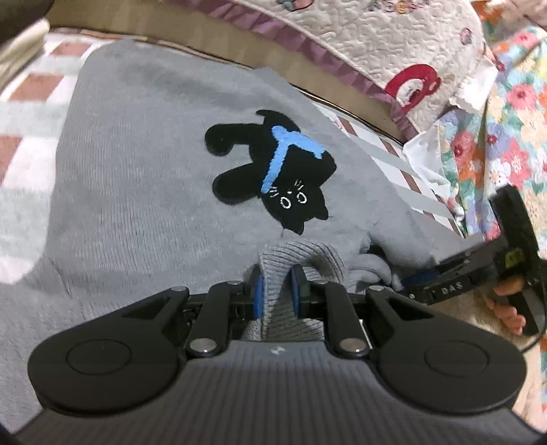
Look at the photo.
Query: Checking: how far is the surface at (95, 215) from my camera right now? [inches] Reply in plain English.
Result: The range from the camera to the surface at (95, 215) is 6.6 in.
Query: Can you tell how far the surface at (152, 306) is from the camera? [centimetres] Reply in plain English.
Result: From where the picture was taken, the surface at (152, 306) is about 7.8 cm away.
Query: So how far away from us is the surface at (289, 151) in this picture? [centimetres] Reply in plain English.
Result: The estimated depth of the surface at (289, 151) from the camera is 30.8 cm.
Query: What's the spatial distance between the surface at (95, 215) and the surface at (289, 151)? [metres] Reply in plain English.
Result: A straight line from the surface at (95, 215) to the surface at (289, 151) would be 0.226 m long.
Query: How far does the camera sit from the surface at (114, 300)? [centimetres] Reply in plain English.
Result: The surface at (114, 300) sits 14.3 cm from the camera.
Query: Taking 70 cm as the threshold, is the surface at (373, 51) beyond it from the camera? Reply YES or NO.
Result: NO
